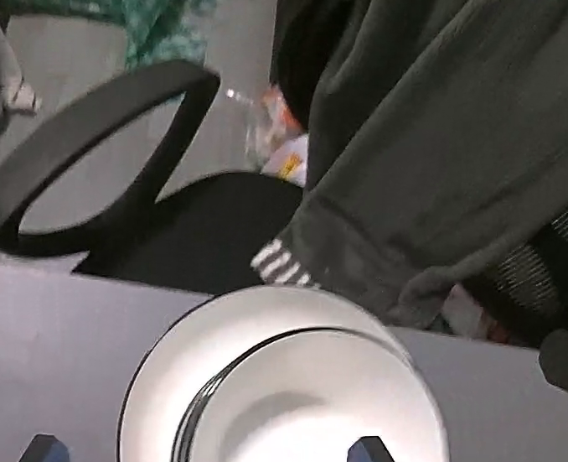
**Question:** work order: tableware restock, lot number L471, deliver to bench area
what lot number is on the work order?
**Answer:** lot L471

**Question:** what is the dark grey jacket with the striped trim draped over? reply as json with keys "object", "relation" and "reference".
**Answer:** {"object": "dark grey jacket", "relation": "on", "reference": "black chair"}

**Question:** depth of the plate at 146,457
Answer in a sentence.
**Answer:** The scene depth at the plate at 146,457 is 0.222 m.

**Question:** The point at 550,325 or the point at 18,346, which one's closer? Answer in a sentence.
**Answer:** When the point at 18,346 and the point at 550,325 are compared by distance to the camera, the closer is the point at 18,346.

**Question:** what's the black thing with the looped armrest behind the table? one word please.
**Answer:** chair

**Question:** Compared with the point at 198,50, is the point at 405,28 farther from the camera?
**Answer:** nope

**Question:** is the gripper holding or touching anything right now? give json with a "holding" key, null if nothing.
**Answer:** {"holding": null}

**Question:** Say the depth of the point at 482,421. Answer in a sentence.
**Answer:** Looking through the camera, the point at 482,421 is about 0.323 m away.

